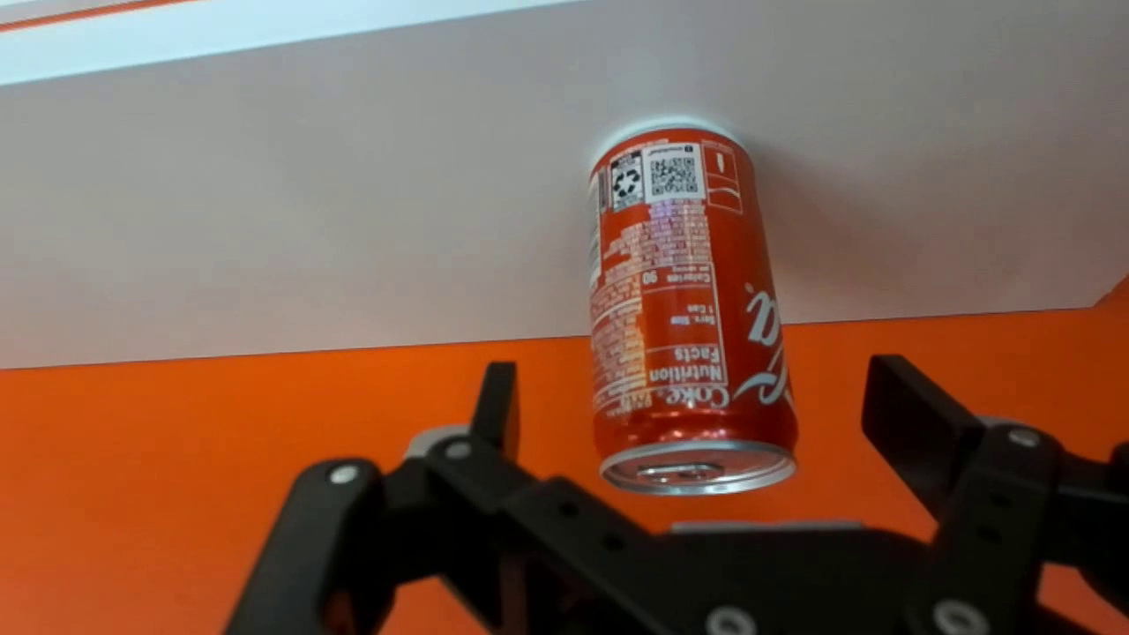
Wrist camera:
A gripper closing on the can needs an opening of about 56 mm.
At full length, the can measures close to 116 mm.
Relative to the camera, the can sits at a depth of 183 mm.
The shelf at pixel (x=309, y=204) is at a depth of 257 mm.
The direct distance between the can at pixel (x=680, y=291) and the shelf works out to 158 mm.
